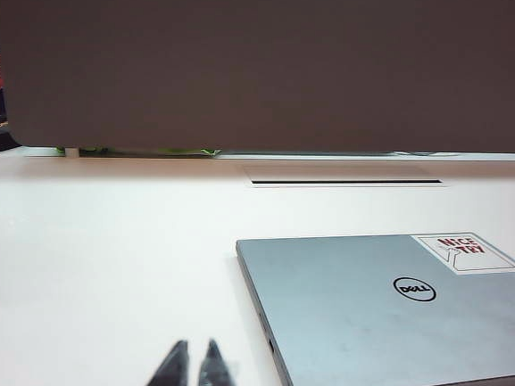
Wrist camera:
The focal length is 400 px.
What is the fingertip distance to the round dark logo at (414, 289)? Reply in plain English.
Straight-line range from the fingertips to the round dark logo at (414, 289): 37.4 cm.
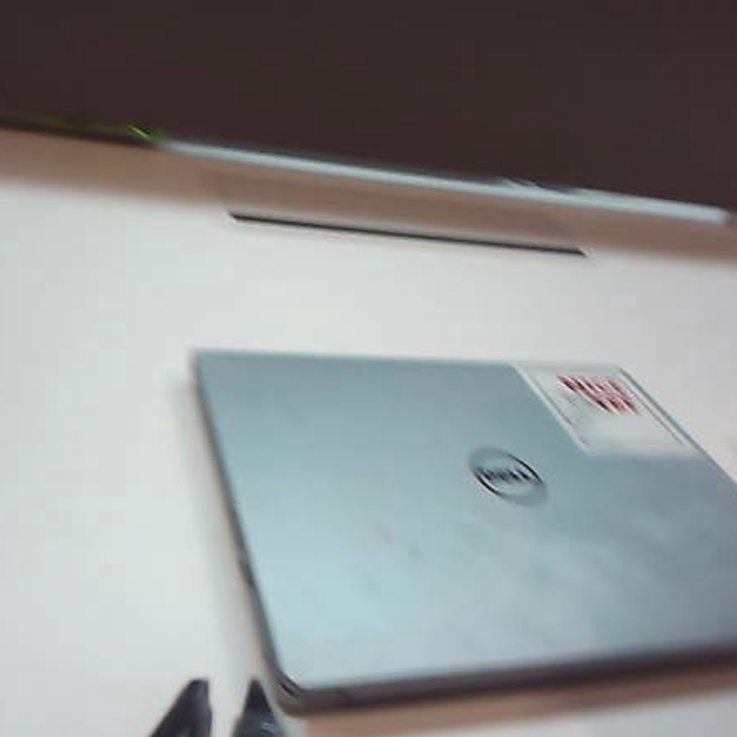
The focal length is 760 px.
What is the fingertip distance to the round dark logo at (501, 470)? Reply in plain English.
Straight-line range from the fingertips to the round dark logo at (501, 470): 36.1 cm.
